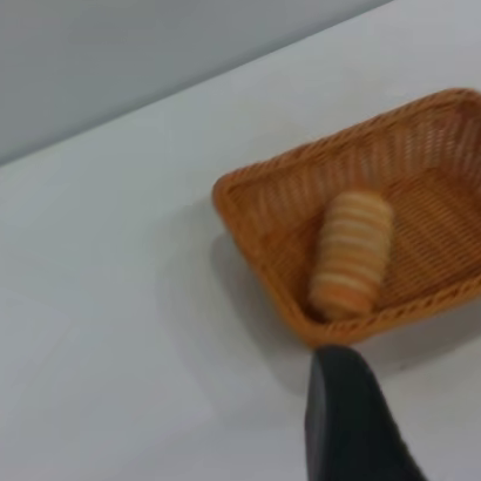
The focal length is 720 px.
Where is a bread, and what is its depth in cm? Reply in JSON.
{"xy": [351, 252], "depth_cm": 63.6}
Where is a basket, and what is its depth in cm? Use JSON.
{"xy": [435, 167], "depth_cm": 73.7}
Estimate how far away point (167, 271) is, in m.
0.72
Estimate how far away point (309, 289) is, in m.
0.64
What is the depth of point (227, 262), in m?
0.72
